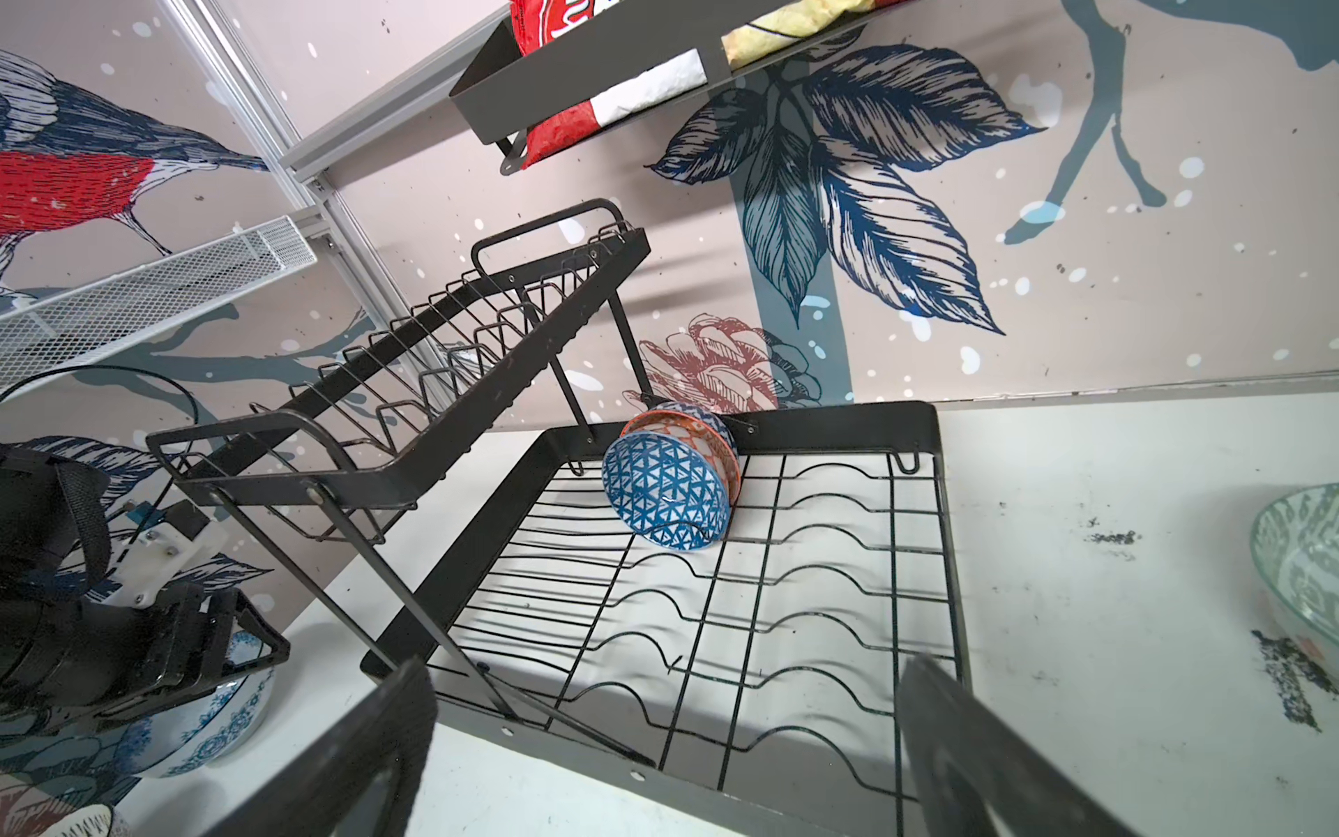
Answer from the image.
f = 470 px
Q: If the blue-white floral bowl at pixel <183, 736> swapped spots with whatever lies at the centre of the frame, would the centre item head right or left?
(1) right
(2) left
A: (2) left
Q: Sweeping your eyes across from the left edge, would the blue-white floral bowl at pixel <183, 736> be seen before or after the midpoint?
(1) before
(2) after
A: (1) before
